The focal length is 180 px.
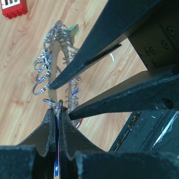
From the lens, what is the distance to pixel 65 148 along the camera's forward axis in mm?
71

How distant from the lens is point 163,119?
17.40 inches

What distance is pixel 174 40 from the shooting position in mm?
105

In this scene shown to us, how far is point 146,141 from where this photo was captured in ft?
1.48

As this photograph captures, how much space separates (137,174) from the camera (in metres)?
0.03

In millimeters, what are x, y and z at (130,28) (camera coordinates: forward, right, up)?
(94, 20, 31)

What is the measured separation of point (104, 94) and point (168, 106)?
0.144 ft

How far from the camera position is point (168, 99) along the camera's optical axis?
3.84 inches

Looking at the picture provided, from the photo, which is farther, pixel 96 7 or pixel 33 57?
pixel 33 57

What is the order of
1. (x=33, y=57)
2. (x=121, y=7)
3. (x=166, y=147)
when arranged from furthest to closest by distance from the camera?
(x=33, y=57) → (x=166, y=147) → (x=121, y=7)

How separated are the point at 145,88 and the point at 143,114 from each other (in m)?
0.37

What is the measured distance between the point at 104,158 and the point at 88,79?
0.43m

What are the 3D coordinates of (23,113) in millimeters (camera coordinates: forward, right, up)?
(492, -193, -71)

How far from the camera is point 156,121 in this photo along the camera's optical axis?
0.45 metres

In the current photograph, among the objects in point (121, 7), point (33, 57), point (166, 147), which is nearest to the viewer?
point (121, 7)

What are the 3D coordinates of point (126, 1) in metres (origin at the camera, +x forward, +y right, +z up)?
(0.085, 0.016, 0.040)

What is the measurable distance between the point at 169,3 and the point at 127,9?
21 millimetres

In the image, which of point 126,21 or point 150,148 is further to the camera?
point 150,148

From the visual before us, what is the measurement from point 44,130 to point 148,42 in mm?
90

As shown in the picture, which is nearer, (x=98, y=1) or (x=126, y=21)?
(x=126, y=21)

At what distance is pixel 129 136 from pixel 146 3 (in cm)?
41.3

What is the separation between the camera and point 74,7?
452mm

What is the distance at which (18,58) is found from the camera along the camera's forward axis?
1.583 ft
